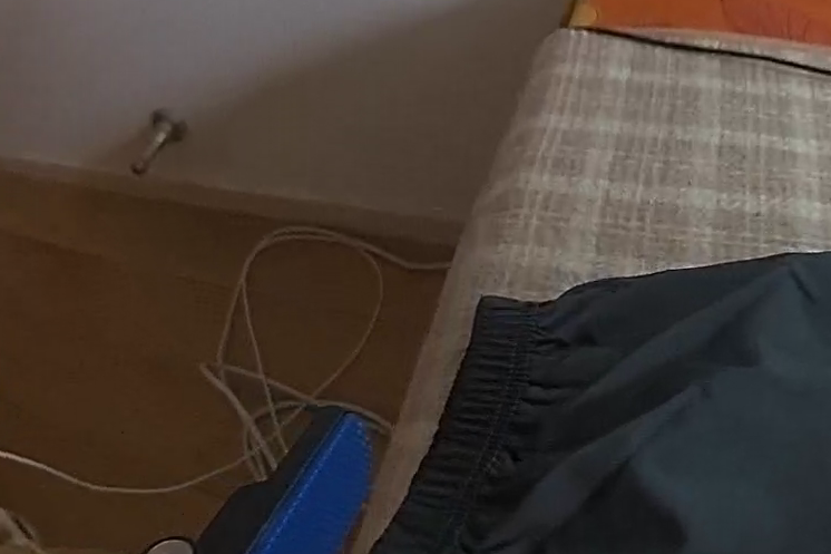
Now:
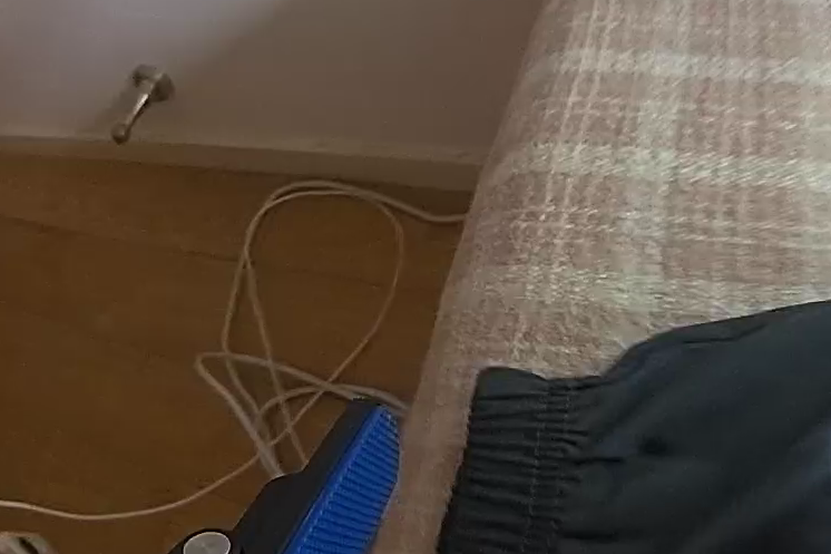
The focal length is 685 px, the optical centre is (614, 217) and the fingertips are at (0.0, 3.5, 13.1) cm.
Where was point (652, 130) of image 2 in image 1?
[594, 167]
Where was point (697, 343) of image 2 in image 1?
[614, 285]
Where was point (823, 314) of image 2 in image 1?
[693, 274]
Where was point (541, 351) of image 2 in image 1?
[518, 293]
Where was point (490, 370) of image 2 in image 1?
[487, 297]
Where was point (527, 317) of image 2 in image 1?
[510, 273]
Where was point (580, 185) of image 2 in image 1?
[546, 199]
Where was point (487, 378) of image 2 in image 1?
[485, 302]
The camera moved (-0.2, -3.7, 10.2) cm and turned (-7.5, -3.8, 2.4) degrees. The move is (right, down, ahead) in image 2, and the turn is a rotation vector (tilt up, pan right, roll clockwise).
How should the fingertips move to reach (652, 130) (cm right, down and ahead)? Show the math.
In image 1: (594, 167)
Lens distortion: small
With the camera's turn undone = (594, 167) rotated by (7.5, 3.8, -2.4) degrees = (636, 75)
Shift in y = 75 − 130 = -55 px
Pixels from centre = 75 − 217 = -142 px
Depth = (focal length × move down − pixels from centre × move ahead) / shift = (685 × (-3.7) − (-142) × 10.2) / (-55) = (-2534.5 − (-1448.4)) / (-55) = -1086.1 / (-55) = 19.7 cm
Right of the camera = (x − centre x) × depth / focal length = (652 − 614) × 19.7 / 685 = 1.1 cm
Down from the camera = (y − centre y) × depth / focal length = (130 − 217) × 19.7 / 685 = -2.5 cm
From the fingertips = (right, down, depth) − fingertips = (1.1, -2.5, 19.7) − (0.0, 3.5, 13.1) = (1.1, -6.0, 6.6) cm
Between the fingers? no
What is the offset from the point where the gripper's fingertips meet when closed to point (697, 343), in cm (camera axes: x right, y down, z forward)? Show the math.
In image 1: (614, 285)
Lens distortion: small
With the camera's turn undone = (614, 285) rotated by (7.5, 3.8, -2.4) degrees = (660, 194)
Shift in y = 194 − 343 = -149 px
Pixels from centre = 194 − 217 = -23 px
Depth = (focal length × move down − pixels from centre × move ahead) / shift = (685 × (-3.7) − (-23) × 10.2) / (-149) = (-2534.5 − (-234.6)) / (-149) = -2299.9 / (-149) = 15.4 cm
Right of the camera = (x − centre x) × depth / focal length = (697 − 614) × 15.4 / 685 = 1.9 cm
Down from the camera = (y − centre y) × depth / focal length = (343 − 217) × 15.4 / 685 = 2.8 cm
From the fingertips = (right, down, depth) − fingertips = (1.9, 2.8, 15.4) − (0.0, 3.5, 13.1) = (1.9, -0.7, 2.3) cm
Between the fingers? no
